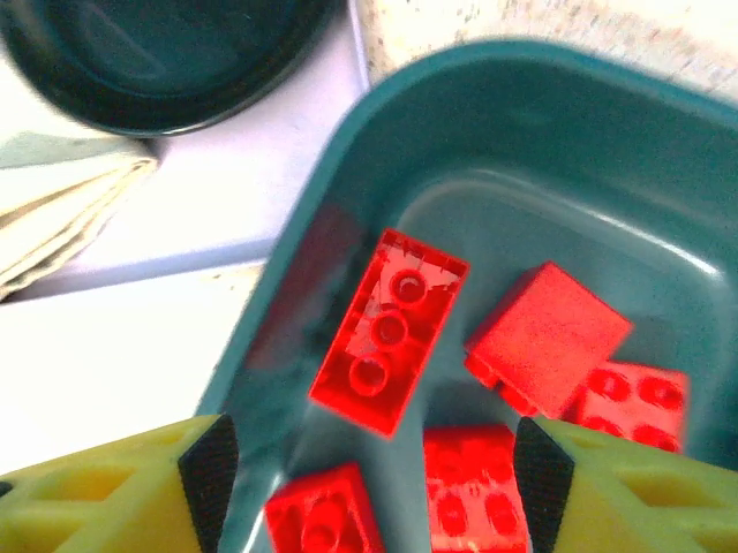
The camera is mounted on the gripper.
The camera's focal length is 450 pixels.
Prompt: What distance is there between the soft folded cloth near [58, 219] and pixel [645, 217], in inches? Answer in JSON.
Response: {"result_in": 8.6}

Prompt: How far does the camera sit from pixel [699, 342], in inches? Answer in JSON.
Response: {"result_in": 6.3}

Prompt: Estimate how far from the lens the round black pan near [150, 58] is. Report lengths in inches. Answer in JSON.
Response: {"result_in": 7.3}

